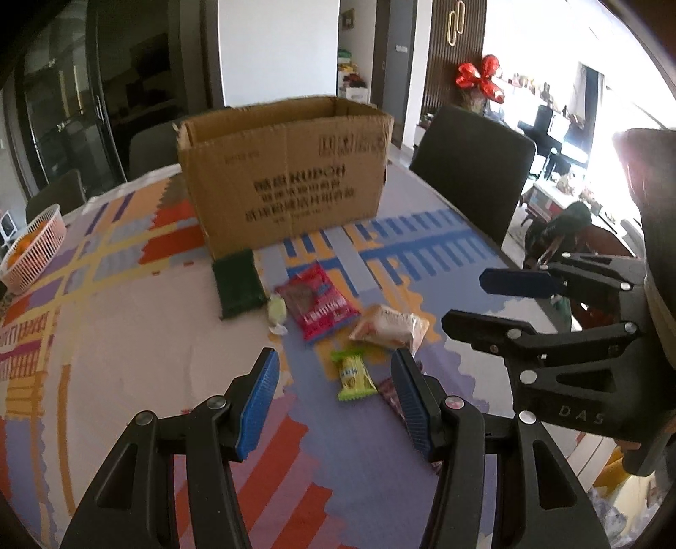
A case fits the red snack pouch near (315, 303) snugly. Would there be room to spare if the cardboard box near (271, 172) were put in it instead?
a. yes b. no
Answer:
b.
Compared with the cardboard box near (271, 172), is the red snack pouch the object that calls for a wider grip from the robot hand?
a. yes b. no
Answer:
b.
